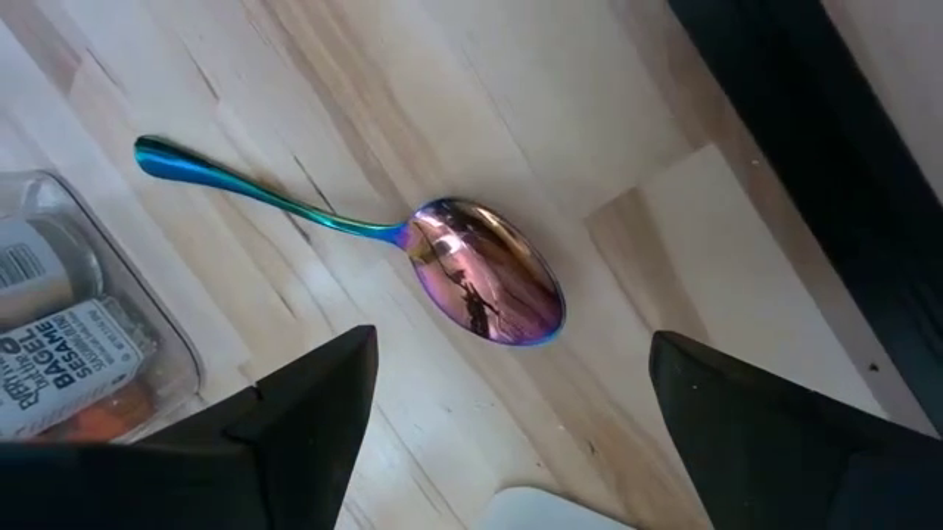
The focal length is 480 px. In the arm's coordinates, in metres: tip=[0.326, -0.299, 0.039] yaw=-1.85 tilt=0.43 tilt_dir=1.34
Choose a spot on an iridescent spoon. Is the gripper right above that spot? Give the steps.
Iridescent spoon: pixel (486, 290)
Spot straight below the gripper: (551, 300)
Gap right in the picture ~ -0.019 m
Gap up in the picture ~ 0.000 m
Picture right, in the arm's axes = (cos(yaw), sin(yaw)) = (cos(-1.85), sin(-1.85)) = (-0.276, -0.961)
Picture up, in the arm's axes = (-sin(yaw), cos(yaw)) = (0.961, -0.276)
Move = gap right * picture right + gap up * picture up = -0.019 * (-0.276, -0.961) + 0.000 * (0.961, -0.276) = (0.005, 0.018) m
Goal = tip + move = (0.326, -0.299) + (0.005, 0.018) = (0.331, -0.281) m
Distance to move = sqrt(0.005**2 + 0.018**2) = 0.019 m
Lined up (within 0.02 m)? 0.019 < 0.02, so yes
